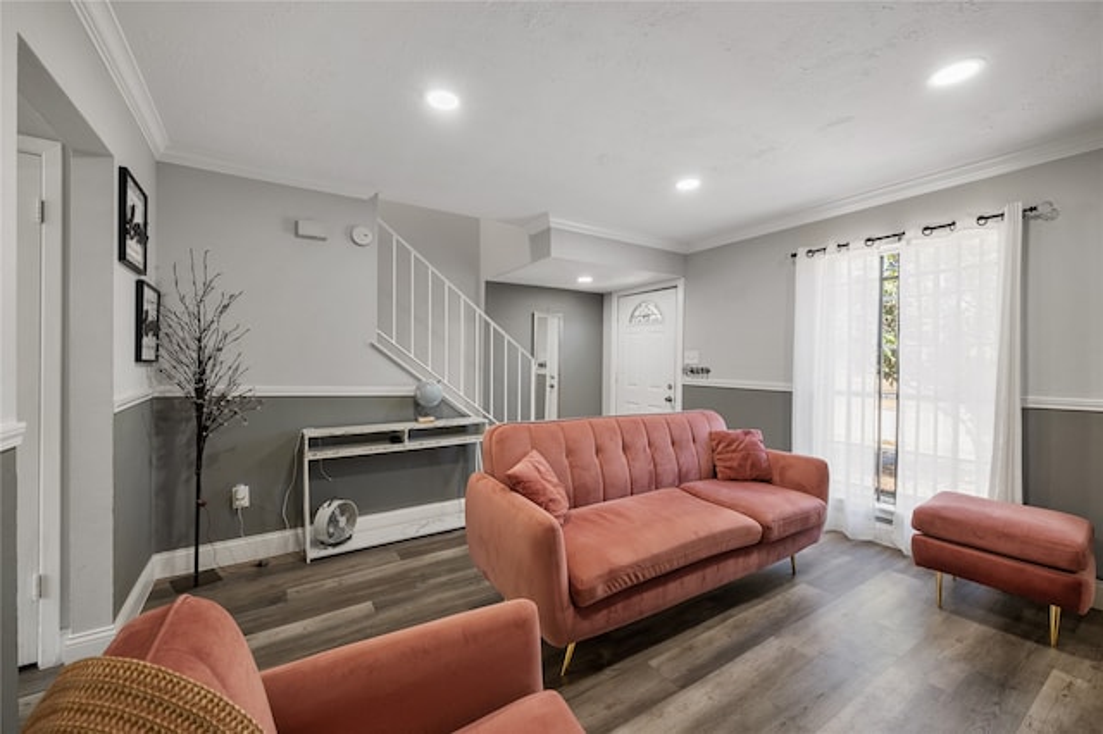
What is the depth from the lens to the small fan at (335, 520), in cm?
295.5
